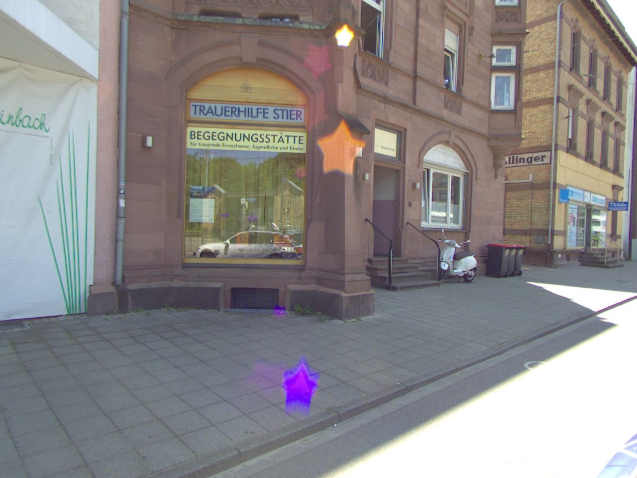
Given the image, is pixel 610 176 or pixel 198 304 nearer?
pixel 198 304

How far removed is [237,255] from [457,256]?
7.09 m

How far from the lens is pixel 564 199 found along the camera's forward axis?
20.5m

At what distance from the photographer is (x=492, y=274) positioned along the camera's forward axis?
573 inches

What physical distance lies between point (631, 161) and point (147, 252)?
34.6m

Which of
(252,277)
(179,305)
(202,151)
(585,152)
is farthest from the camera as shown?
(585,152)

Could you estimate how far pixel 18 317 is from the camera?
539 centimetres

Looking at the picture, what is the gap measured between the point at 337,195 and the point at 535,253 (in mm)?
17045

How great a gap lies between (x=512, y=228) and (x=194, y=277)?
61.2 ft

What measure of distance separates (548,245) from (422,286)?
13.0m

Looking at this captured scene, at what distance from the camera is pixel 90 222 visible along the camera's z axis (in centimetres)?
599

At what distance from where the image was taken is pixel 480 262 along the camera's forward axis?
14.5 meters

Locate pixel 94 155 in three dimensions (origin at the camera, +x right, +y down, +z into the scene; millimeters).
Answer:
(-3246, -1162, 5980)

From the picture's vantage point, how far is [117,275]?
20.4 ft

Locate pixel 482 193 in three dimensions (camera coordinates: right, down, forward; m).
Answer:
(5.42, -1.45, 14.74)

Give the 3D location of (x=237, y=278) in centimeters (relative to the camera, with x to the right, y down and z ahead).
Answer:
(-134, 63, 701)

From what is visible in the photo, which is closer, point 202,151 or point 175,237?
point 175,237

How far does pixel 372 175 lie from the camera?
12.3 m

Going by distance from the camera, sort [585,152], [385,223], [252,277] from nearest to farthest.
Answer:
[252,277] → [385,223] → [585,152]

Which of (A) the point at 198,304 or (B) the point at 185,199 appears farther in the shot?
(B) the point at 185,199

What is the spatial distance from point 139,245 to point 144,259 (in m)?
0.24

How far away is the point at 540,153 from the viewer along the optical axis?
68.4 feet

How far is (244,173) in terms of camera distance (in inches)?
304
